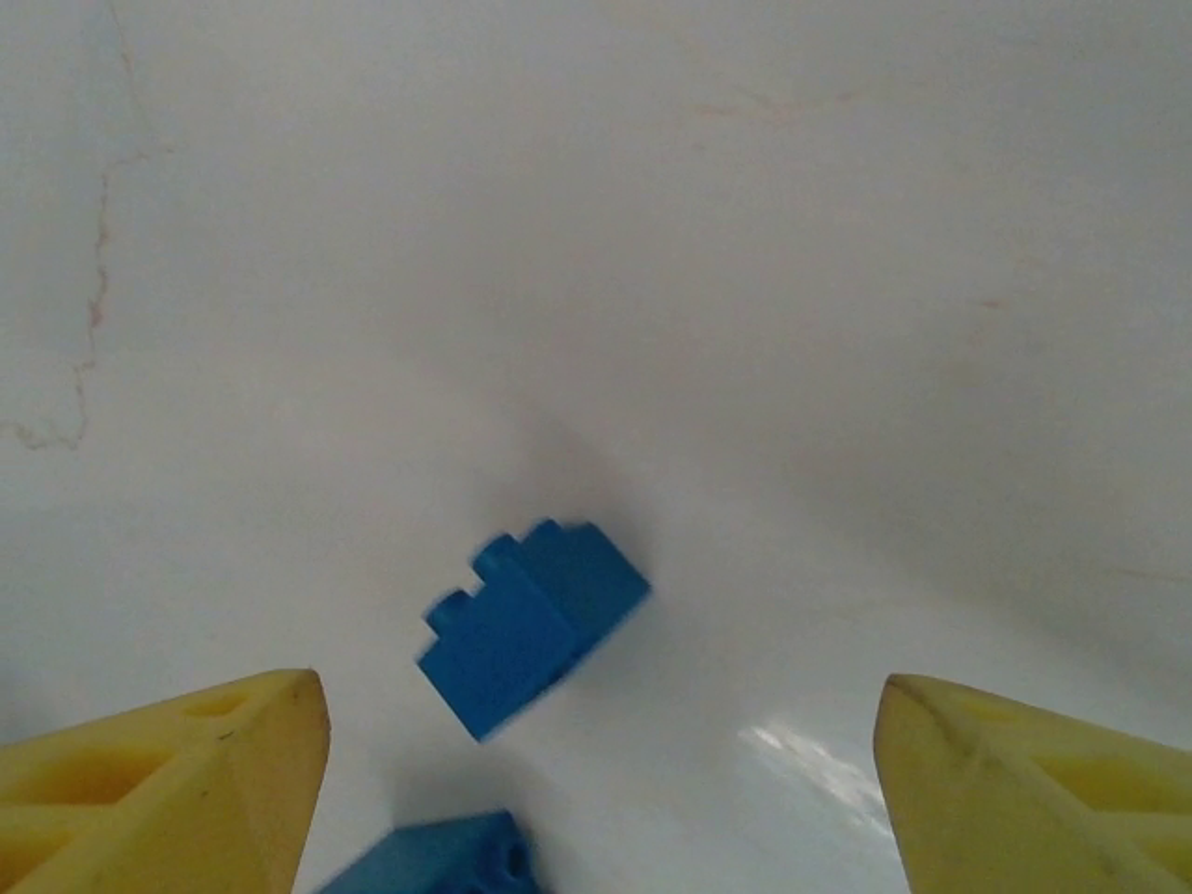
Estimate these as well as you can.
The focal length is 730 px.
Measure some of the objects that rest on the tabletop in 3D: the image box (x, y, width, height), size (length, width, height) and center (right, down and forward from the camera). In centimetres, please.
blue toy brick: [419, 520, 231, 219]; [3.2, 2.5, 3.1]; [-1.1, 3.1, 14.0] cm

